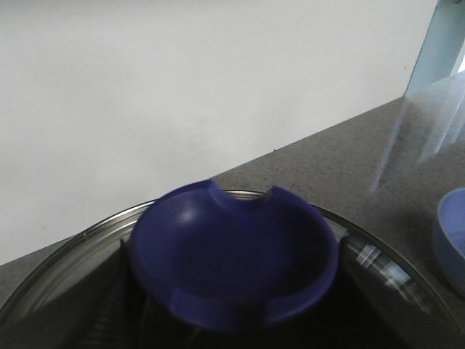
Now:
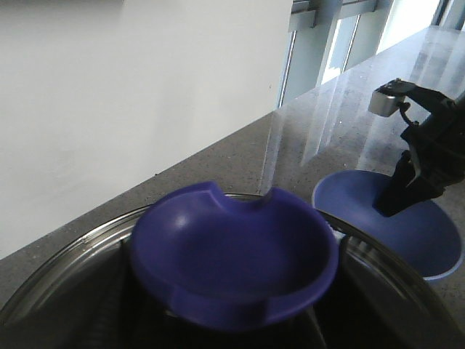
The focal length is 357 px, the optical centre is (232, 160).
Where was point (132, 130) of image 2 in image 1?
[260, 104]
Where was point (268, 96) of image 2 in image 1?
[401, 79]
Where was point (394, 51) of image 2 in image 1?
out of view
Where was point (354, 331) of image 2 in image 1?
on the gripper
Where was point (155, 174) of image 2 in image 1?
[274, 149]
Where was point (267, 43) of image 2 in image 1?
[411, 19]
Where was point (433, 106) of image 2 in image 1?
out of view
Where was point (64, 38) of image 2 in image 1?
[215, 10]
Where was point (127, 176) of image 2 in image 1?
[249, 148]
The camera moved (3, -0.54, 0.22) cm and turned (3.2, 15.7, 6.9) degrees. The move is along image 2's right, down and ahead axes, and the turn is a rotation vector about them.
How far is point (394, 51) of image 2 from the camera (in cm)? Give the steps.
Same point in image 1: out of view, so can't triangulate
Estimated depth ≈ 140.2 cm
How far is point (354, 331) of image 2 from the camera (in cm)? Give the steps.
Same point in image 1: it moves with the camera, so can't triangulate
Estimated depth ≈ 8.1 cm
